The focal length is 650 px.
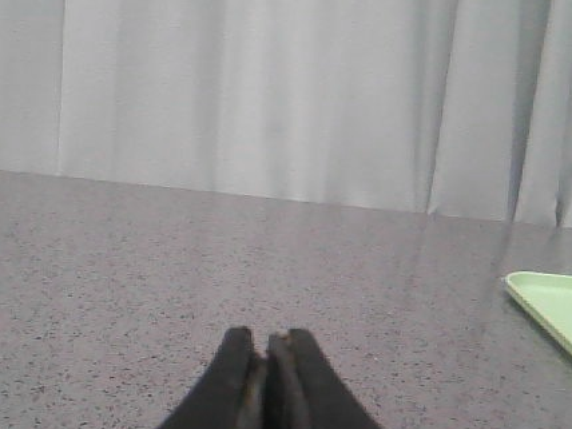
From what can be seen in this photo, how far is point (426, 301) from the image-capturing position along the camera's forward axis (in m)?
0.500

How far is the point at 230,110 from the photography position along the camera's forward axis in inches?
29.91

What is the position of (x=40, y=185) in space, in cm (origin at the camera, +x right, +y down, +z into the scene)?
(-26.8, -3.2, 71.6)

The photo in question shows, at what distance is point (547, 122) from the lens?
30.77 inches

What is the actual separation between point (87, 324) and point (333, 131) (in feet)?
1.473

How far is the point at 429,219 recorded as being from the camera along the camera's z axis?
768 mm

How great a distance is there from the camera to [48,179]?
74.7 cm

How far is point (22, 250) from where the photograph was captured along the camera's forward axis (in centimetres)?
50.8

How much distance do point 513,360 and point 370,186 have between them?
0.405 metres

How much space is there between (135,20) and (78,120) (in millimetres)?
130

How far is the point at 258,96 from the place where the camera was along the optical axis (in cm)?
75.8

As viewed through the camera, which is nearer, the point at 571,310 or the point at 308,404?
the point at 308,404

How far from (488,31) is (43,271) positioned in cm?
54.2

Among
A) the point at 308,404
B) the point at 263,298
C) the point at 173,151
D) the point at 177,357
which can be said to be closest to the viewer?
the point at 308,404

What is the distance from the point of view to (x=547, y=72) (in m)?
0.765

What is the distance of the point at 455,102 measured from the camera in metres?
0.762

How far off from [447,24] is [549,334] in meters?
0.415

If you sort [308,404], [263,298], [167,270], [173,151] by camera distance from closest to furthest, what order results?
[308,404] → [263,298] → [167,270] → [173,151]

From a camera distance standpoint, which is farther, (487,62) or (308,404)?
(487,62)

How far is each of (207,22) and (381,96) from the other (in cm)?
21.5

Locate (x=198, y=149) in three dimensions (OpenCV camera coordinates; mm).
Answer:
(-103, -77, 770)

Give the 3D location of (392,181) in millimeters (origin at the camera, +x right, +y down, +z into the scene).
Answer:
(129, -40, 796)

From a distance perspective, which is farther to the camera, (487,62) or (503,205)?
(503,205)
